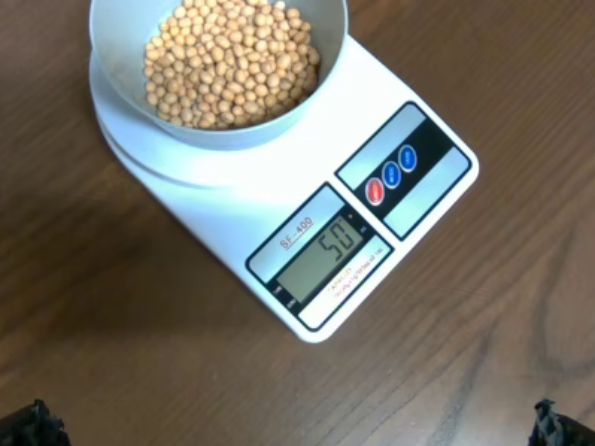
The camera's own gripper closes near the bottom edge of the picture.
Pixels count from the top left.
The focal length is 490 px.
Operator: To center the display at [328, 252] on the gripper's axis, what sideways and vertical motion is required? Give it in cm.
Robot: right by 1.6, down by 3.9
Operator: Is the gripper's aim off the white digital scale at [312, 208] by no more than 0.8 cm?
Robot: no
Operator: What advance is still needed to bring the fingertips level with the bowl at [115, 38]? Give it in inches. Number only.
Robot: 7.3
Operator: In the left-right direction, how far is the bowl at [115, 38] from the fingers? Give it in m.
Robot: left by 0.089
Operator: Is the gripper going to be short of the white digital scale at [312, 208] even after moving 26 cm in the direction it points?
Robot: no
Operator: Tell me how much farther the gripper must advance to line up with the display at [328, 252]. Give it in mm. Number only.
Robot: 176
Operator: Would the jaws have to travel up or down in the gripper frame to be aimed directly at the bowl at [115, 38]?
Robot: up
